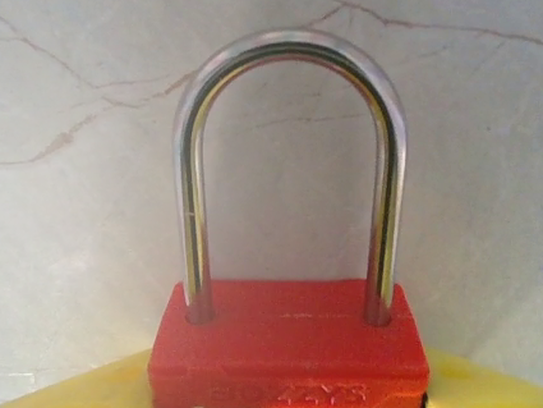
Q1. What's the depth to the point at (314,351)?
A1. Approx. 71 mm.

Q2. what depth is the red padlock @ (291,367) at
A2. Approx. 69 mm.

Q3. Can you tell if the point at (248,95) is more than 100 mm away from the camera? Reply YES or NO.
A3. NO.

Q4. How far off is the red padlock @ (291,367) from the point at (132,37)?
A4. Approx. 50 mm.

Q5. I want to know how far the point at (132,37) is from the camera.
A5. Approx. 68 mm.

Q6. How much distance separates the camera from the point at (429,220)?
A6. Approx. 80 mm.

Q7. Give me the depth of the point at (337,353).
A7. Approx. 70 mm.

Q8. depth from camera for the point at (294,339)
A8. Approx. 73 mm.

